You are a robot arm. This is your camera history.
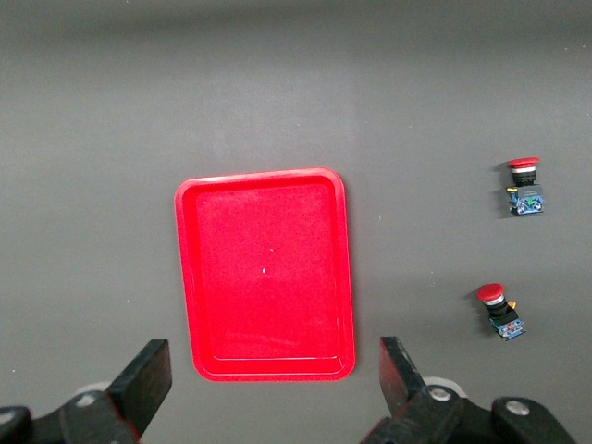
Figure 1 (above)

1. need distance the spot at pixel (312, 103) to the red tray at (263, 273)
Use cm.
27.8 cm
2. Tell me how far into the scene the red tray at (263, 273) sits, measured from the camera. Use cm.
58.4 cm
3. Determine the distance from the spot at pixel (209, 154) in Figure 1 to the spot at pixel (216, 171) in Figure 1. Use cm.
3.0 cm
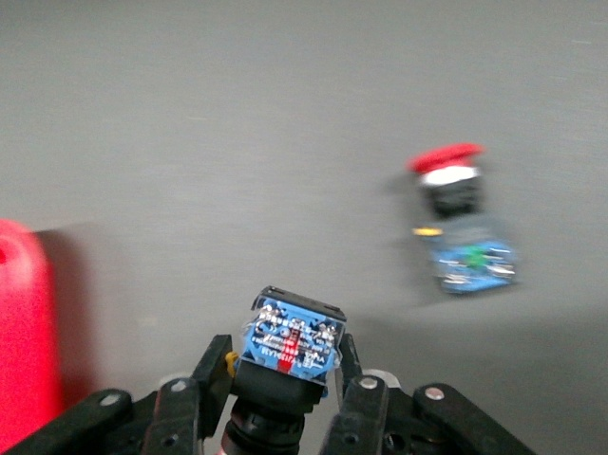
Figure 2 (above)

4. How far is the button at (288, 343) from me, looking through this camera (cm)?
13.4 cm
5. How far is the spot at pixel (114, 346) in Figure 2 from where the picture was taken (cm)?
25.2 cm
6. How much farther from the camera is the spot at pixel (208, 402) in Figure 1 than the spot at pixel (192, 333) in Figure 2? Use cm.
38.3 cm
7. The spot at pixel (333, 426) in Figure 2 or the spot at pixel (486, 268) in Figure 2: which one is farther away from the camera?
the spot at pixel (486, 268) in Figure 2
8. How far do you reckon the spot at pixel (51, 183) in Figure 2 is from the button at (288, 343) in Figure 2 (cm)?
24.2 cm
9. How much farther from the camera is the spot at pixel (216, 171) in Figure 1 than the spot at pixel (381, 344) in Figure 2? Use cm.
35.6 cm
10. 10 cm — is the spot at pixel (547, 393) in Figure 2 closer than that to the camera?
no
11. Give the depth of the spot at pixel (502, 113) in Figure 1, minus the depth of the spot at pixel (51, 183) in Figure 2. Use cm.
24.3 cm
